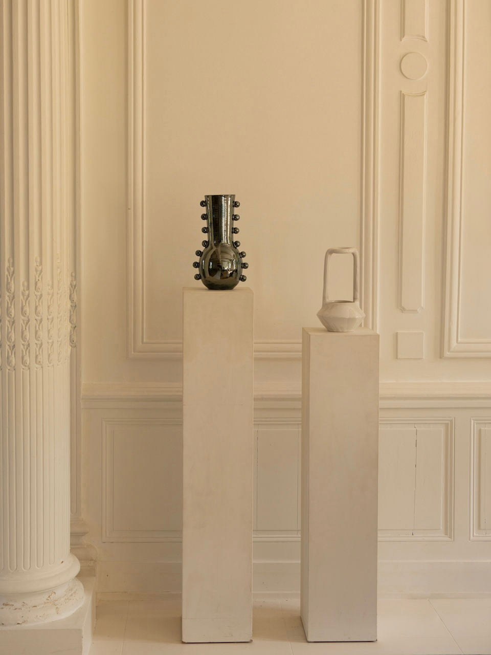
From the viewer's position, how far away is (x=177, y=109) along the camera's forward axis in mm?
3074

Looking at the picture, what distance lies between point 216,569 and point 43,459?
2.54 feet

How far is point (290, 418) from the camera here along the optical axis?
10.5ft

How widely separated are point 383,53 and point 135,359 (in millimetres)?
1658

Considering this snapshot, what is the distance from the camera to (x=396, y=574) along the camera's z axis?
127 inches

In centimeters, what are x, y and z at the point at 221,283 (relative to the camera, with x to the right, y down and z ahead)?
(-9, -16, 276)

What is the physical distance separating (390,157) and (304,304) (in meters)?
0.72

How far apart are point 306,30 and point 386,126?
52 cm

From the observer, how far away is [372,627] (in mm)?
2826

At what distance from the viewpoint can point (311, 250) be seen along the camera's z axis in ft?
10.4

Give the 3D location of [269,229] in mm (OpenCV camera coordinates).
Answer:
(103, -416, 3143)

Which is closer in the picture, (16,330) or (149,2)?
(16,330)

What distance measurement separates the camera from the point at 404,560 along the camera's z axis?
128 inches

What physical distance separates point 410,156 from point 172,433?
1560mm

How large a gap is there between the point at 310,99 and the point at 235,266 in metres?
0.86

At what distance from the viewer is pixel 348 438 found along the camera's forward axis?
9.12ft

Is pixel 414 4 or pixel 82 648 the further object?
pixel 414 4

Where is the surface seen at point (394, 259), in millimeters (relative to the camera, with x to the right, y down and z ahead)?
(643, -294, 3191)

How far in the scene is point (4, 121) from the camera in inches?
99.3

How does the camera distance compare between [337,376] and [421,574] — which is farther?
[421,574]

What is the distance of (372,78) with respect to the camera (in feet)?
10.1
